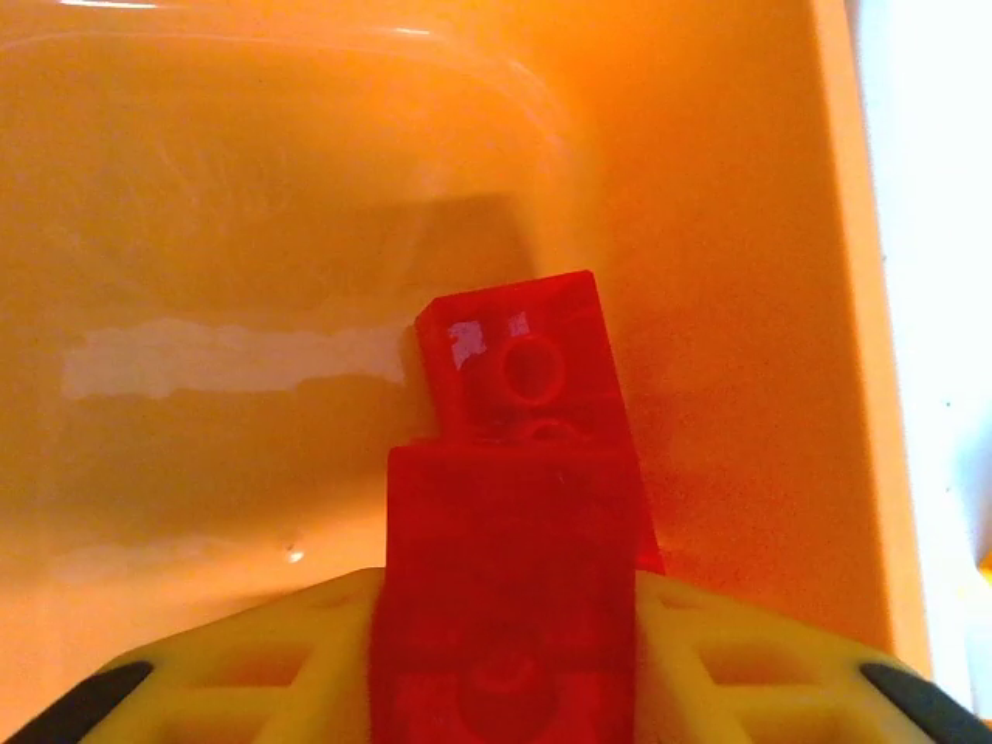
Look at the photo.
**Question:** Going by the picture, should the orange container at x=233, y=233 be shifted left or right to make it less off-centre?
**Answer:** Right

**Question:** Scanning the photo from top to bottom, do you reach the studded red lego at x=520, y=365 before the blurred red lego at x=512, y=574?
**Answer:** Yes

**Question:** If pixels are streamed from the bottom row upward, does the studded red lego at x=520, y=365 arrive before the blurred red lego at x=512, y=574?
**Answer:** No

